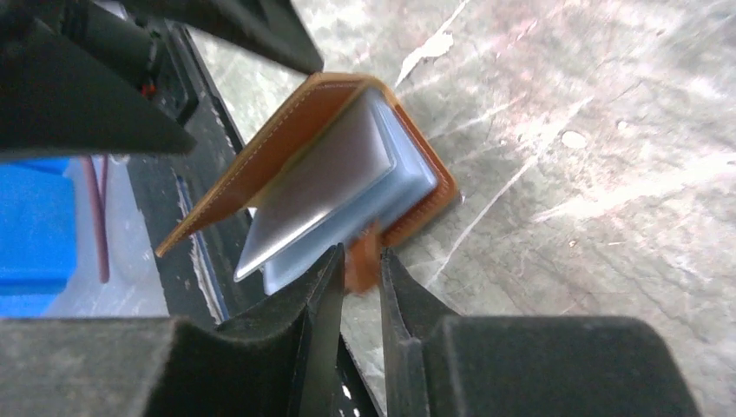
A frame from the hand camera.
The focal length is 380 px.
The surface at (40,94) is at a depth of 14.8 cm.
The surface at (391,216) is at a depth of 16.1 cm.
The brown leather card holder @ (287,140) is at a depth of 14.8 cm.
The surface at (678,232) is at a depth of 11.6 cm.
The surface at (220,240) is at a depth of 25.8 cm.
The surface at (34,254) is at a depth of 38.3 cm.
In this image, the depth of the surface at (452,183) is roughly 15.8 cm.
